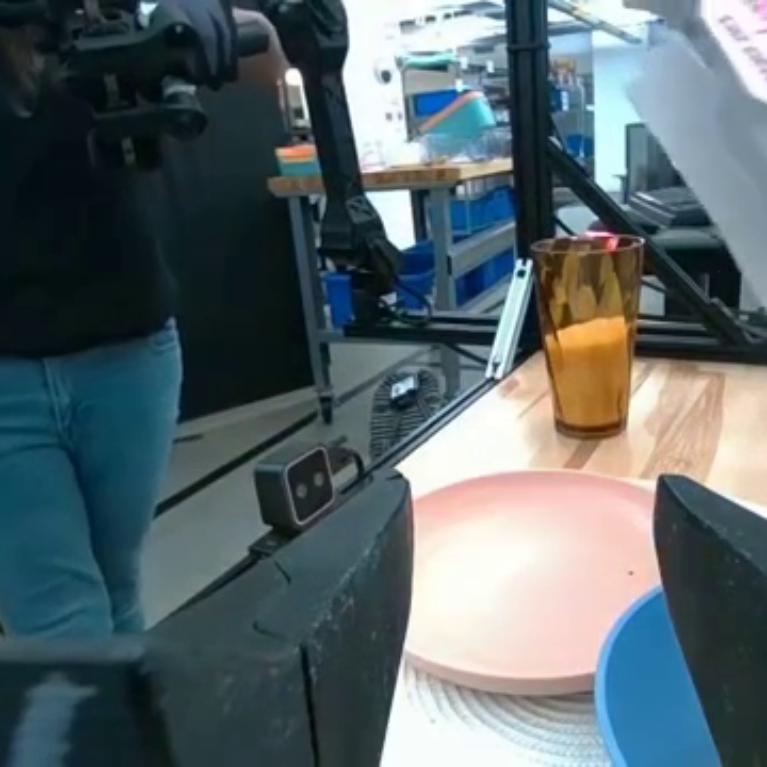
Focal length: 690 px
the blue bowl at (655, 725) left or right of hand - Right.
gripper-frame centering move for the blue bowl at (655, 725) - Right by 2.3 in; down by 5.6 in.
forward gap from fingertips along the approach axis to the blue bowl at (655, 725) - 3.6 in.
